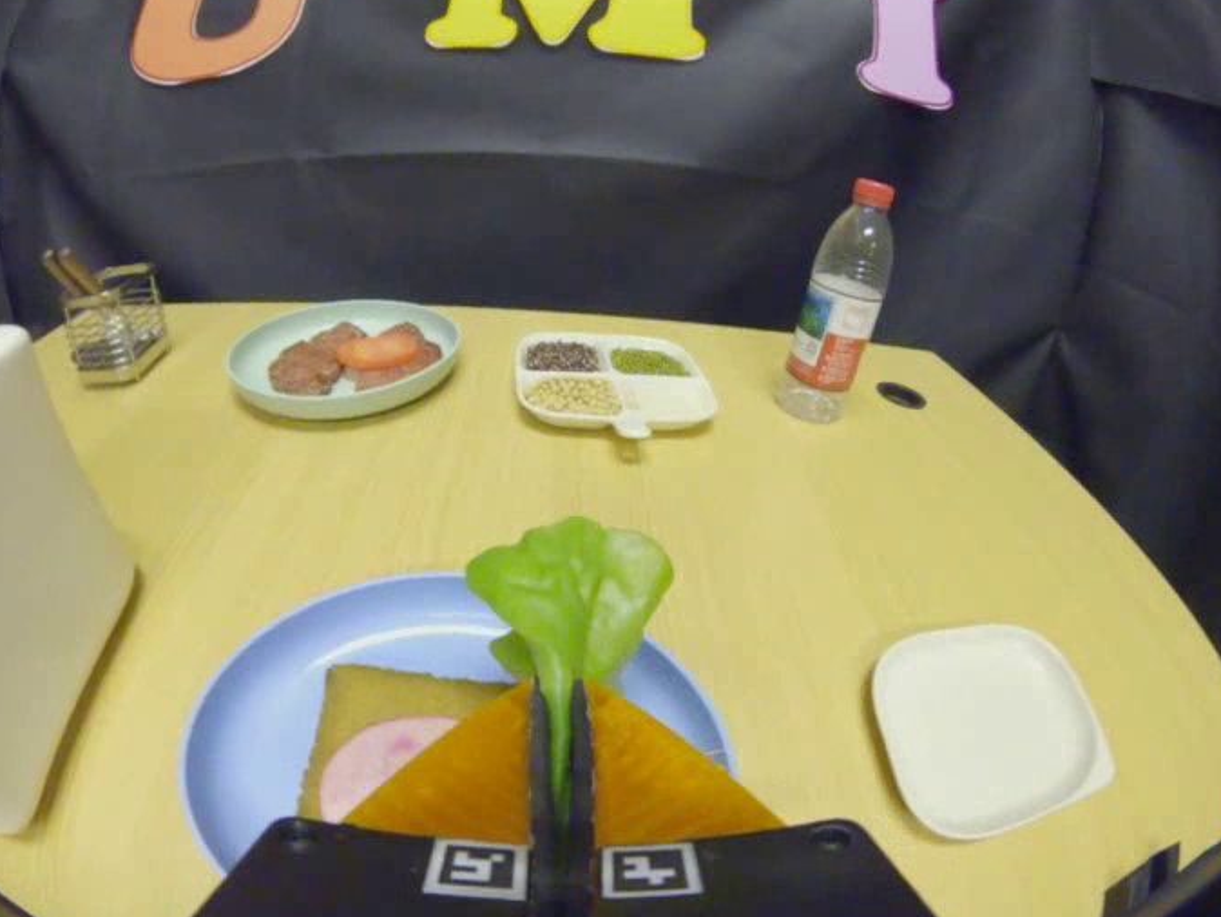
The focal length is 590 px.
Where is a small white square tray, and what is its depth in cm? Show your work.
Position in the image: (669, 403)
Endpoints: (515, 378), (712, 392)
Size in the image = √((712 - 515)² + (392 - 378)²) = 197 px
Physical size ≈ 16.6 cm
Distance = focal length × physical size / size in the image = 590 × 16.6 / 197 = 49.7 cm
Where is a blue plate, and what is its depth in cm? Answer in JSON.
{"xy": [412, 620], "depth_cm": 23.9}
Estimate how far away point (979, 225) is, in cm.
70.3
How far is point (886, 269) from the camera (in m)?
0.409
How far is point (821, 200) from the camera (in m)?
0.706
